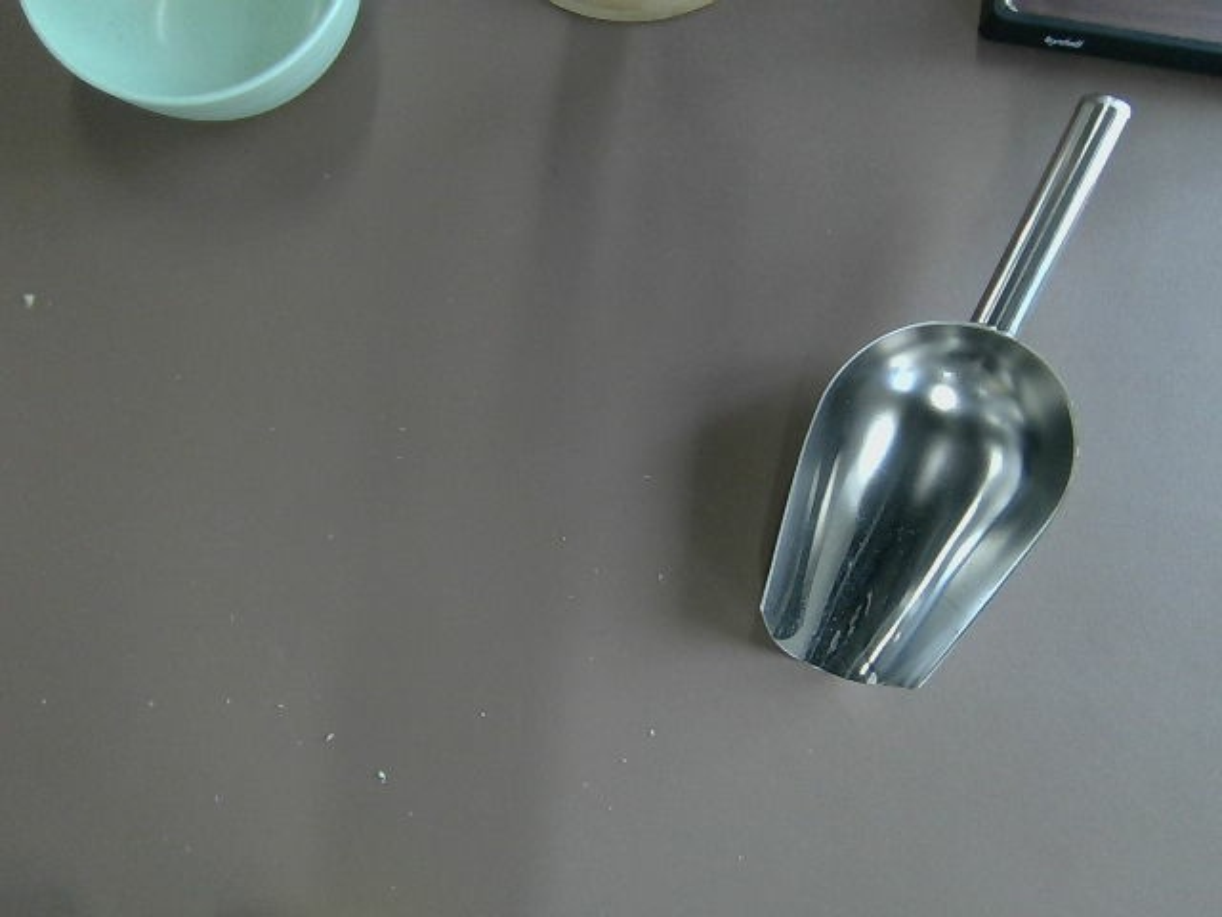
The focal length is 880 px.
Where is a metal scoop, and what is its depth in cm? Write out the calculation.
Position in the image: (936, 463)
Endpoints: (895, 331), (1070, 467)
Apparent size = √((1070 - 895)² + (467 - 331)²) = 222 px
True size ≈ 8.2 cm
Distance from the camera = focal length × true size / apparent size = 880 × 8.2 / 222 = 32.5 cm
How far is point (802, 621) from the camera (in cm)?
35.5
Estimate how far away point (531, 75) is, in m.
0.38
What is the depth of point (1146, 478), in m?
0.36
